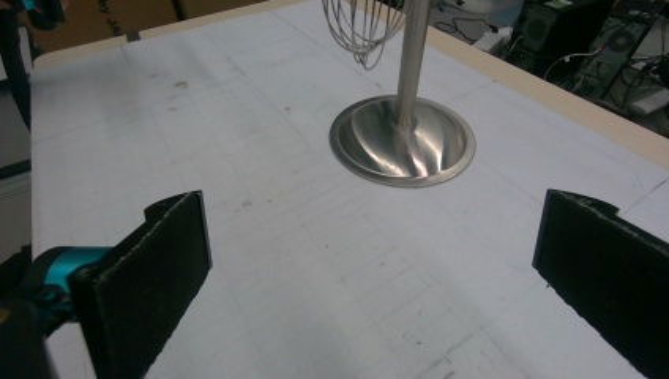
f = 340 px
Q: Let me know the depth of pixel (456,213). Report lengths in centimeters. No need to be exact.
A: 28cm.
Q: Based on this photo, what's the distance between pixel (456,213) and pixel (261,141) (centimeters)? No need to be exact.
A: 20cm.
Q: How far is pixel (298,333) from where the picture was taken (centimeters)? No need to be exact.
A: 22cm.
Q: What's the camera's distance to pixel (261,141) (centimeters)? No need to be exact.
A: 36cm.
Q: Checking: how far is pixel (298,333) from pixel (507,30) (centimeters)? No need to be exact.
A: 227cm.
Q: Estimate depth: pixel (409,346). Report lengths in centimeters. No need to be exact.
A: 21cm.
